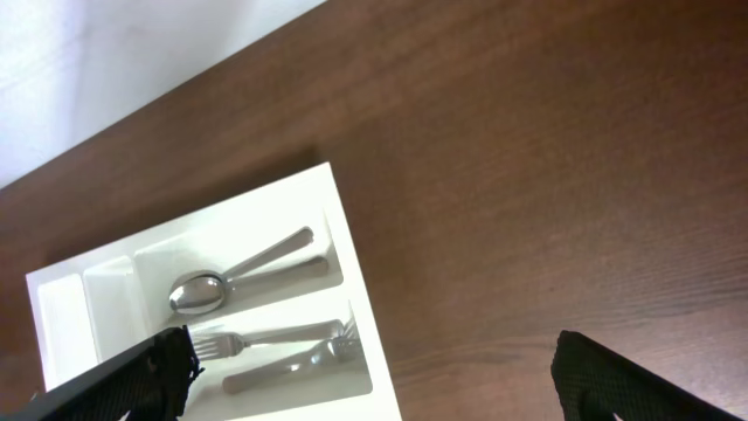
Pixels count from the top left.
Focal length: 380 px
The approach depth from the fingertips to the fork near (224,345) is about 257 mm.
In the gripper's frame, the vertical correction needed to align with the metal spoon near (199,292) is 196 mm down.
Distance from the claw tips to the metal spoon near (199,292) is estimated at 395 mm.
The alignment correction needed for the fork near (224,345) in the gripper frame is 169 mm to the left and 252 mm down.
